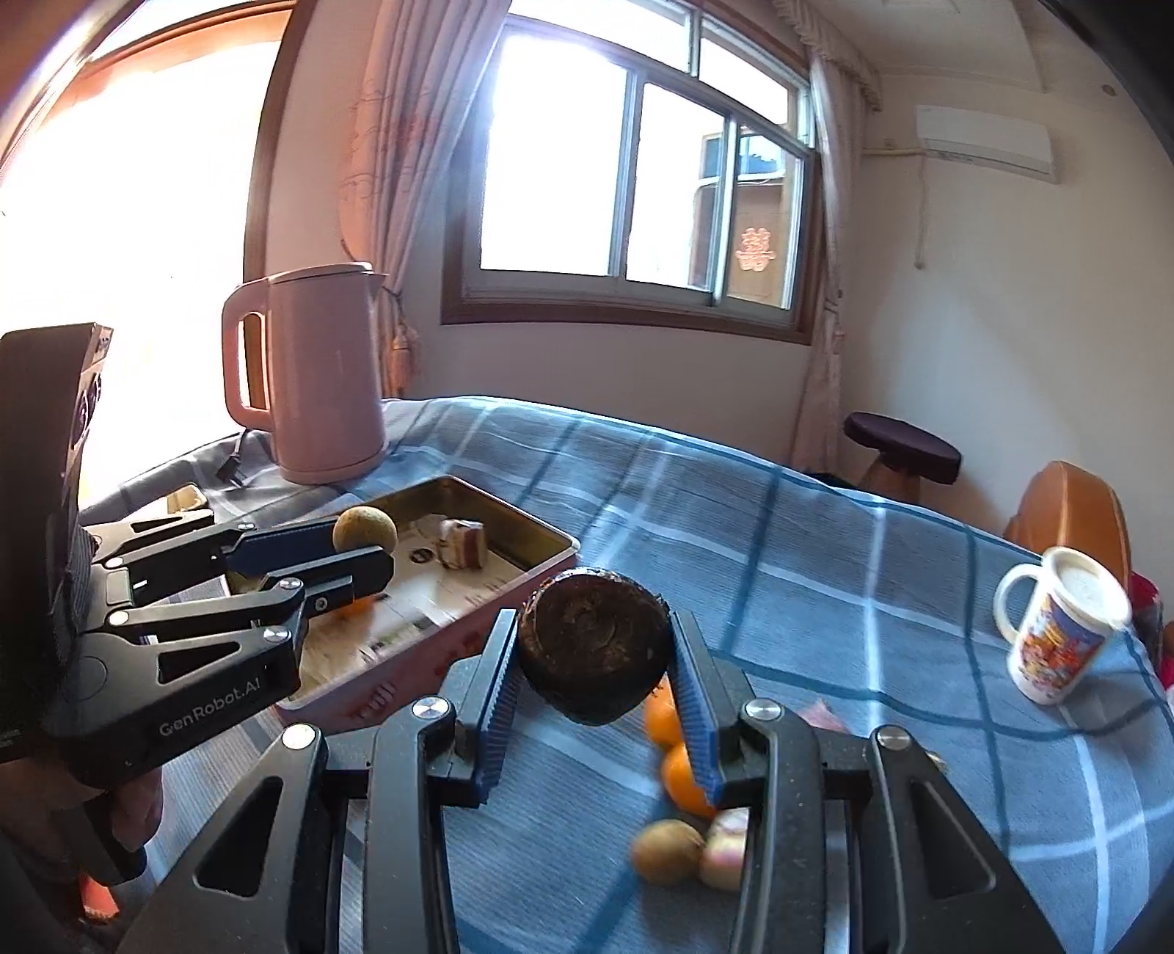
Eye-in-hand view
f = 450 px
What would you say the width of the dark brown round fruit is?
My estimate is 1.5 in.
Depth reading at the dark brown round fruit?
Approximately 4.0 in.
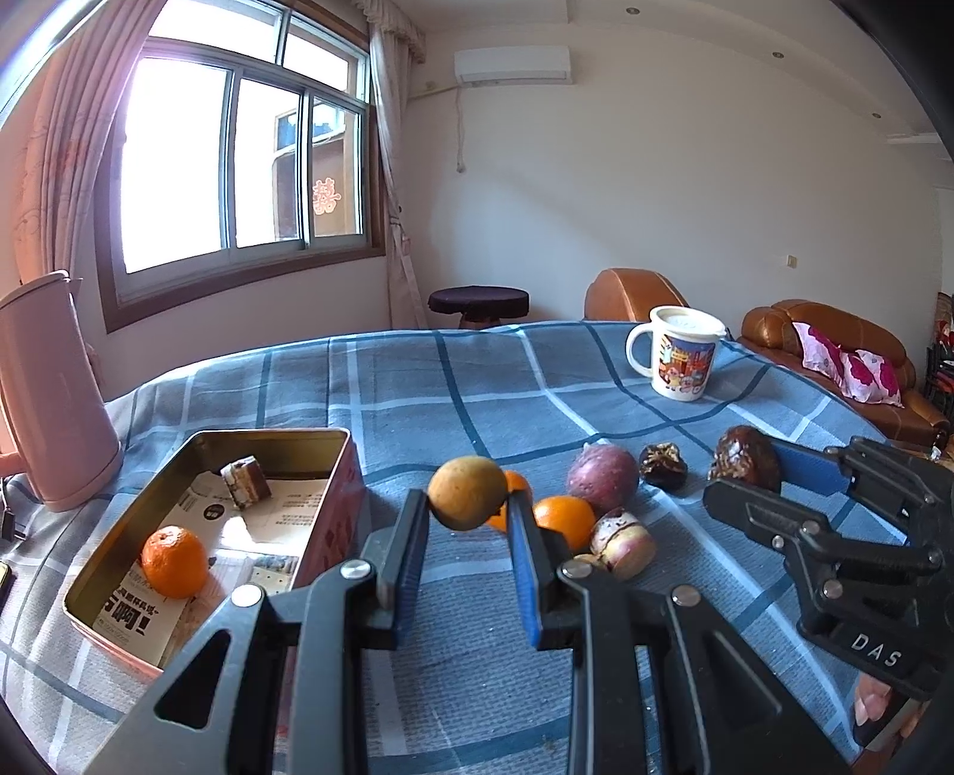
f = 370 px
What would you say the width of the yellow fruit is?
My estimate is 1.0 in.
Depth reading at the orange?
Approximately 5.6 in.
